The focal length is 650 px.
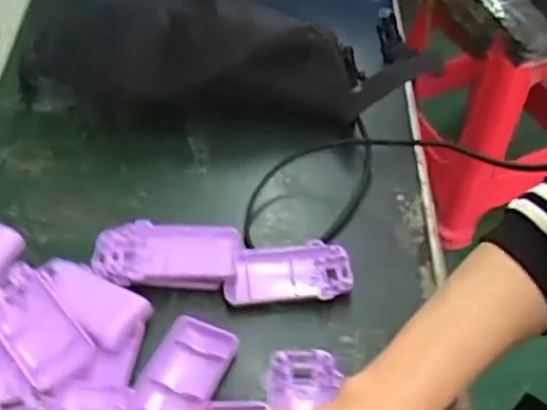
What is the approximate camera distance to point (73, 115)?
624 millimetres

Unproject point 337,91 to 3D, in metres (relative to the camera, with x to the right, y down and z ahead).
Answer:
(0.058, -0.101, 0.599)

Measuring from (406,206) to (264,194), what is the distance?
123 mm

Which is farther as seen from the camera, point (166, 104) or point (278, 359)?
point (166, 104)

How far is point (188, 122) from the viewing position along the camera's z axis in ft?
2.029

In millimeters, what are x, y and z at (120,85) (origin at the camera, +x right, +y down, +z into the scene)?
(-135, -104, 593)

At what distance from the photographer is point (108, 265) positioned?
0.482 metres

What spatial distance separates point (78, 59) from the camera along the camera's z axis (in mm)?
587

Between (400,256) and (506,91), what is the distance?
0.909 metres

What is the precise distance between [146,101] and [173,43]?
2.47 inches

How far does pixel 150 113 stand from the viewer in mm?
608

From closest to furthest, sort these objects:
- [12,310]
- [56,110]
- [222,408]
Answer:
[222,408] < [12,310] < [56,110]

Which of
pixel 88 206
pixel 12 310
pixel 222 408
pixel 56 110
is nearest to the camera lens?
pixel 222 408

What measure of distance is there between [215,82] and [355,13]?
0.249 meters

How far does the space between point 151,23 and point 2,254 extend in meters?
0.221

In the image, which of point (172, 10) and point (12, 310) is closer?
point (12, 310)

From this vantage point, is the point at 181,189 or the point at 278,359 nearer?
the point at 278,359

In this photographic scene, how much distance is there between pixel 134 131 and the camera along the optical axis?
24.17 inches

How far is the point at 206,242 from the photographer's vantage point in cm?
49.3

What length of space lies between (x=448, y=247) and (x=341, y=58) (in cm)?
99.5

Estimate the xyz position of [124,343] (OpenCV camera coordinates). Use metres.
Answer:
(-0.102, 0.095, 0.437)

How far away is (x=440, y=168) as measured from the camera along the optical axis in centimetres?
136.6

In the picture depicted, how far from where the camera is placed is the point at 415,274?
1.648 feet
